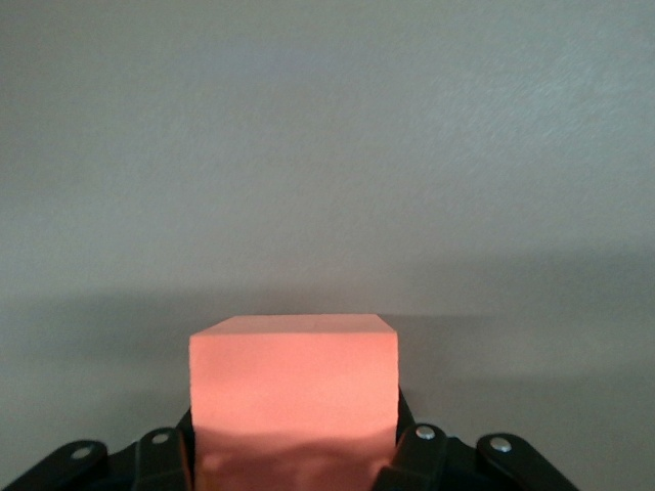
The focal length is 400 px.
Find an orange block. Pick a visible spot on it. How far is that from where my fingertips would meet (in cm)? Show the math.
Where the fingertips would meet: at (303, 391), depth ≈ 16.4 cm
Orange block: at (294, 393), depth ≈ 11.7 cm
Forward = object depth - fingertip depth = 11.7 - 16.4 = -4.7 cm
Right of the fingertips ≈ 0.0 cm
Down from the fingertips ≈ -1.7 cm
Distance = √(forward² + right² + down²) = √((-4.7)² + 0.0² + (-1.7)²) = 5.0 cm
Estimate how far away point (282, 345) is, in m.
0.116
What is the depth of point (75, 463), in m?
0.099
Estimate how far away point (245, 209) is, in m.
0.168
